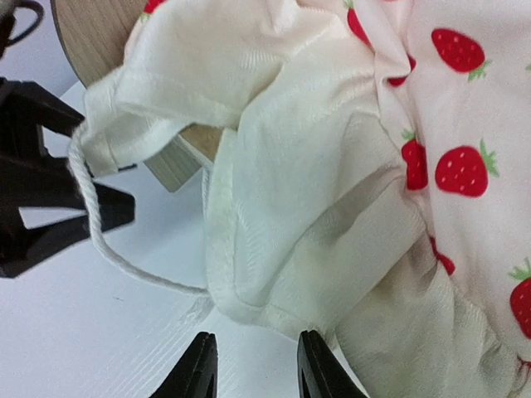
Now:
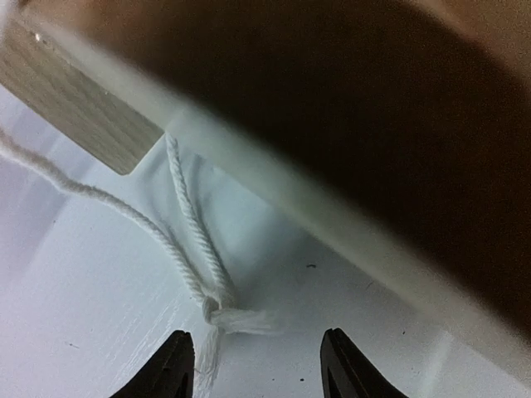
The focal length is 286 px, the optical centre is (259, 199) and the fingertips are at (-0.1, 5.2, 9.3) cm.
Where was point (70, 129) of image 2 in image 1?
[148, 161]
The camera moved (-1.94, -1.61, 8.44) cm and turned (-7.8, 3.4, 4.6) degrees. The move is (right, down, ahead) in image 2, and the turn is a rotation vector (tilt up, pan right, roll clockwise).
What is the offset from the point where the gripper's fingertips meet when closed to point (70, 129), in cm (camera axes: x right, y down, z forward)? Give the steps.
In image 1: (148, 161)
Lens distortion: too large to triangulate
Depth: about 9.7 cm
Right of the camera: about -7.7 cm
Down from the camera: about -2.8 cm
Offset = (right, down, depth) - fingertips = (-7.7, -2.8, 9.7) - (-0.1, 5.2, 9.3) = (-7.6, -8.0, 0.4) cm
Would the fingertips close on that exact spot? no
